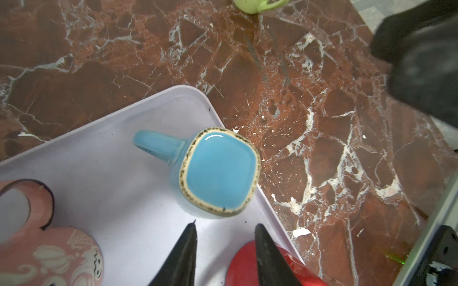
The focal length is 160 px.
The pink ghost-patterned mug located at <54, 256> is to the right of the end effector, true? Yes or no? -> No
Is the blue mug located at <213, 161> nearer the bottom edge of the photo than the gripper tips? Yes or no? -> No.
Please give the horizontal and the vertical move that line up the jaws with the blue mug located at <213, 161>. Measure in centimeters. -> Translate 0.8 centimetres to the left and 3.0 centimetres up.
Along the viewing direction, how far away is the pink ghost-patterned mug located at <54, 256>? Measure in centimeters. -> I'd estimate 11.7 centimetres.
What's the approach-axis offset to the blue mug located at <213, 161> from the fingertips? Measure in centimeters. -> Approx. 2.7 centimetres.
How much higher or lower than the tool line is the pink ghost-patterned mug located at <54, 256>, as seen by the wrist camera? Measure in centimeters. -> Looks like 3.4 centimetres down.
